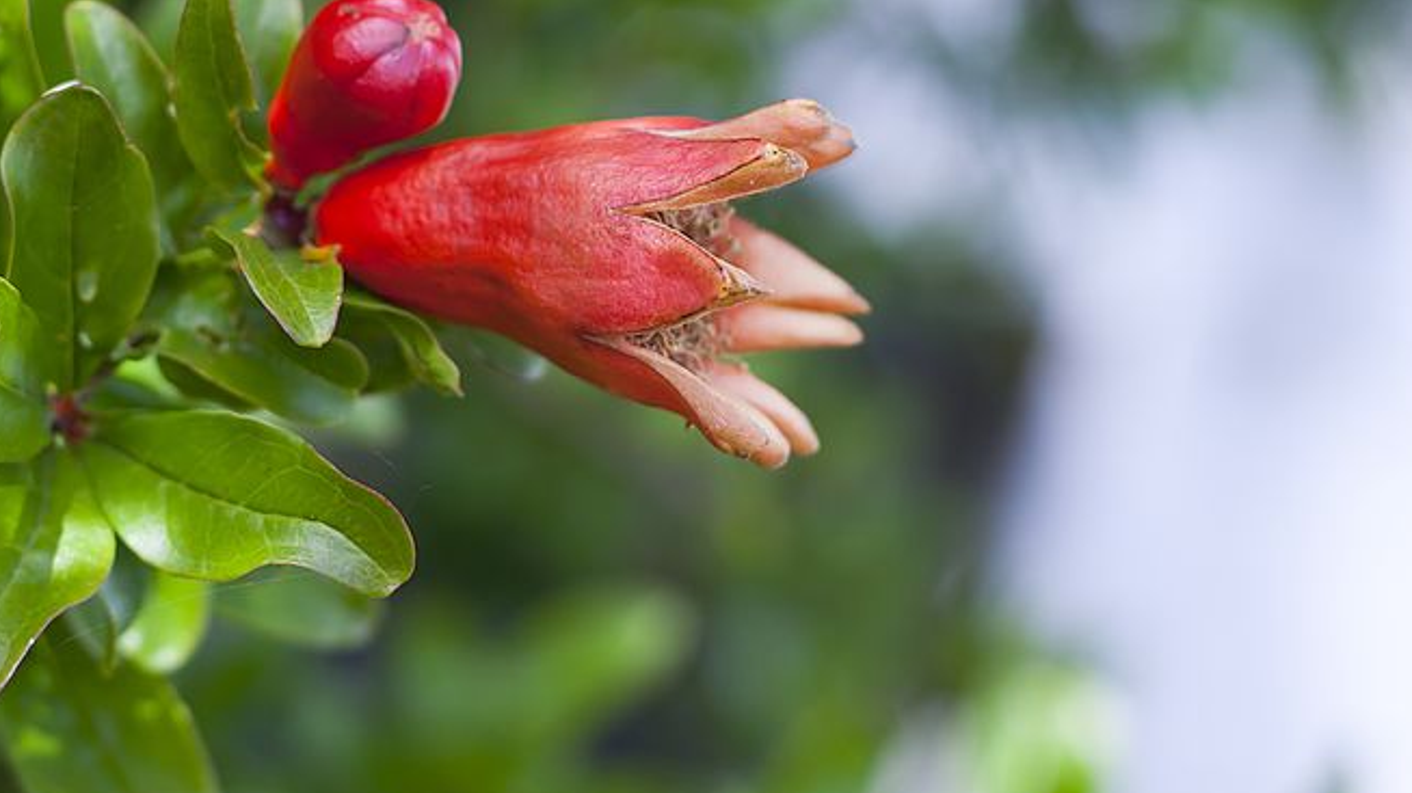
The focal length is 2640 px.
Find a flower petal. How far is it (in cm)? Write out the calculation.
Pixel: (714, 409)
Edges: (597, 340), (786, 459)
Apparent size = √((786 - 597)² + (459 - 340)²) = 223 px
Actual size ≈ 1.4 cm
Distance = focal length · actual size / apparent size = 2640 · 1.4 / 223 = 16.6 cm
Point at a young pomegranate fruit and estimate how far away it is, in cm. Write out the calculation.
Pixel: (362, 83)
Edges: (271, 167), (442, 7)
Apparent size = √((442 - 271)² + (167 - 7)²) = 234 px
Actual size ≈ 1.6 cm
Distance = focal length · actual size / apparent size = 2640 · 1.6 / 234 = 18.1 cm
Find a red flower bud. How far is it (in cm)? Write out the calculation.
Pixel: (615, 256)
Edges: (325, 195), (866, 307)
Apparent size = √((866 - 325)² + (307 - 195)²) = 552 px
Actual size ≈ 3.7 cm
Distance = focal length · actual size / apparent size = 2640 · 3.7 / 552 = 17.7 cm
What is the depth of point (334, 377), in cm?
18.8
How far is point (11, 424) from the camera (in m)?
0.184
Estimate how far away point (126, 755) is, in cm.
19.9
